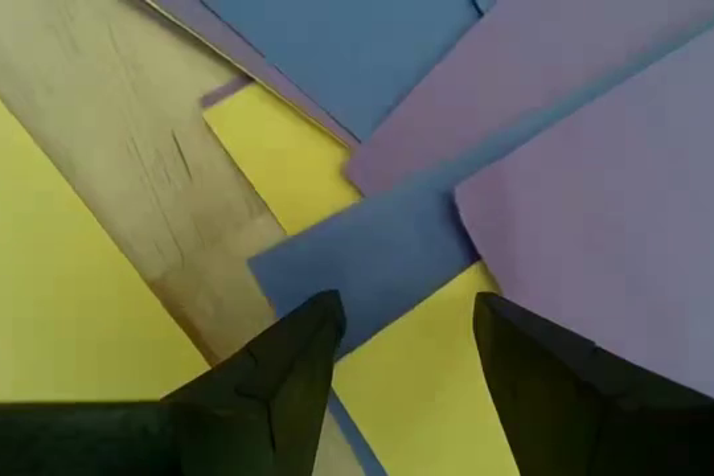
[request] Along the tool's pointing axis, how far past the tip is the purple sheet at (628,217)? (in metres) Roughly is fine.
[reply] Counting only the direction the gripper points, the purple sheet at (628,217) is ahead of the jaw tips by 0.03 metres.
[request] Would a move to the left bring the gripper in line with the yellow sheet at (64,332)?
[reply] Yes.
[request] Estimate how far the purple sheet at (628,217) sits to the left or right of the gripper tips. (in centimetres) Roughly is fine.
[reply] The sideways correction needed to align the end effector with the purple sheet at (628,217) is 7 centimetres right.
